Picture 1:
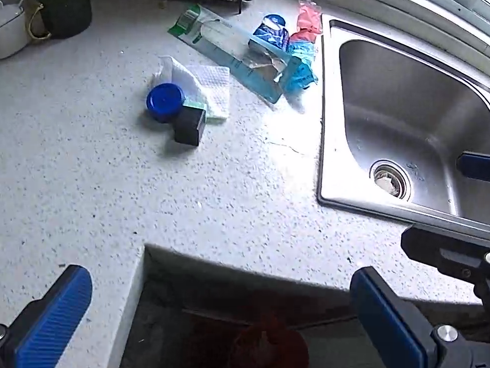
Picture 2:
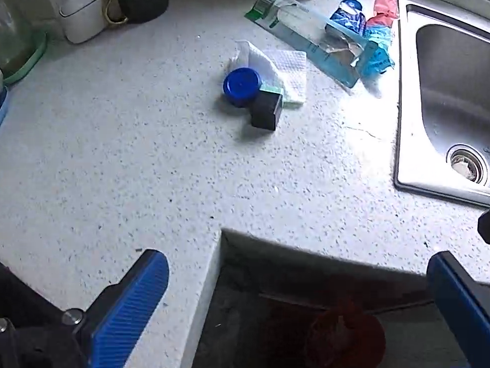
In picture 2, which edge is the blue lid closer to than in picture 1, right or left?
Right
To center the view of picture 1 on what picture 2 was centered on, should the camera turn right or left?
Left
